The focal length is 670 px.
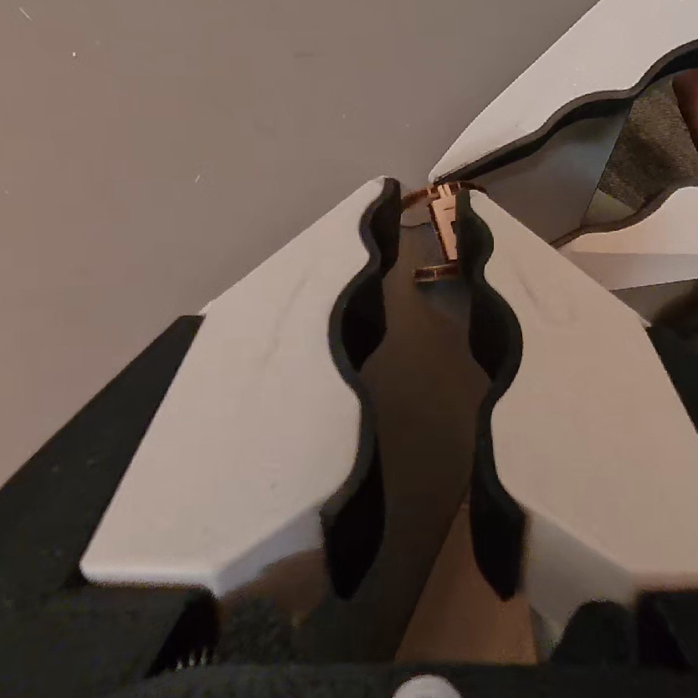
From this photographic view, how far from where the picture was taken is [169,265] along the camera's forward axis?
0.14 metres

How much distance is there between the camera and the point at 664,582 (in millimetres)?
64

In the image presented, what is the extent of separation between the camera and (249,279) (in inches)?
4.21

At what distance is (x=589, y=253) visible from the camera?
141mm

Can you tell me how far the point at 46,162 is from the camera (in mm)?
137

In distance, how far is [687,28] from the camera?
13.2 cm

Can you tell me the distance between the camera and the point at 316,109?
0.531ft

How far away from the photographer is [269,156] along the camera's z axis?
6.08 inches
